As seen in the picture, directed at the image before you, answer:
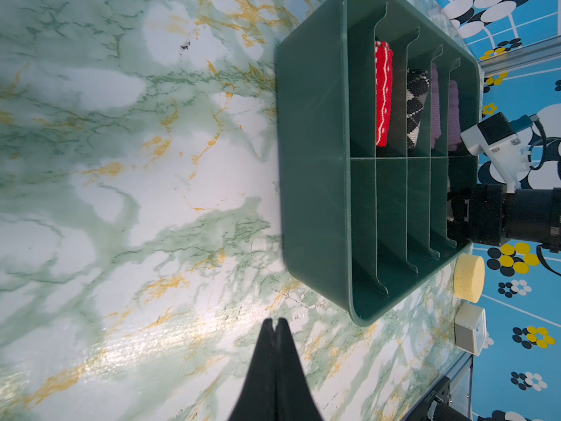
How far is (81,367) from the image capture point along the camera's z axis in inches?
5.71

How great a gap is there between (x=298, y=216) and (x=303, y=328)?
130 millimetres

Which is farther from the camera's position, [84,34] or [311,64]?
[311,64]

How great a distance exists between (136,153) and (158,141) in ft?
0.05

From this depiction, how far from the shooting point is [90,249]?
5.54 inches

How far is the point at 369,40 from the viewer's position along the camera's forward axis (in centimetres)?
19.3

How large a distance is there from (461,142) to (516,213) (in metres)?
0.11

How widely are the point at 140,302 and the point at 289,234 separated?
12.7cm

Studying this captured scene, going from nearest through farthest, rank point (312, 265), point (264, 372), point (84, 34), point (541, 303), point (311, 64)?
point (264, 372) → point (84, 34) → point (311, 64) → point (312, 265) → point (541, 303)

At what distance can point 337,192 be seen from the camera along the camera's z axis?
0.16 m

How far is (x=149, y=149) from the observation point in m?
0.15

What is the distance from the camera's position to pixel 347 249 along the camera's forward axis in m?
0.16

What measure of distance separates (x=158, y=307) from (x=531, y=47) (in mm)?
947

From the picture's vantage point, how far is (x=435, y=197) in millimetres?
318

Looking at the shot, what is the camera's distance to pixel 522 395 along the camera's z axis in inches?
25.68

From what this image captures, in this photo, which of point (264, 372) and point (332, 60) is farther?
point (332, 60)

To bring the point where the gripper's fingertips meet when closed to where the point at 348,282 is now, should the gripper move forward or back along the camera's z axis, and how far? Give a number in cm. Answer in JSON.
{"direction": "forward", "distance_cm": 6.9}

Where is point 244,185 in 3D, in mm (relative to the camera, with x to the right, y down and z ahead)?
(-31, -22, 204)

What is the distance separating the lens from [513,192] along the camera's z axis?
0.28 m

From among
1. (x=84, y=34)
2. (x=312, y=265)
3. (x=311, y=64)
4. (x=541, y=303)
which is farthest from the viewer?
(x=541, y=303)

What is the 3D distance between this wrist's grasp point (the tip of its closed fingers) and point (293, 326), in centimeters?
17.6

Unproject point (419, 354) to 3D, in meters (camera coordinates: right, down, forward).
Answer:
(0.264, 0.255, 0.475)

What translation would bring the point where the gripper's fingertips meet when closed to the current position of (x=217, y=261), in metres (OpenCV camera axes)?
(-0.048, -0.006, 0.097)

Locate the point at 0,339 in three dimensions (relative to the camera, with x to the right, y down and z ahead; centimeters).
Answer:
(-14.5, 6.2, 12.2)

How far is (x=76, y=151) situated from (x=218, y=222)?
101 millimetres

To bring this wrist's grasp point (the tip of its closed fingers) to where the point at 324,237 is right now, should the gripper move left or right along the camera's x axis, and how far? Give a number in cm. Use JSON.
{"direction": "right", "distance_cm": 3.7}
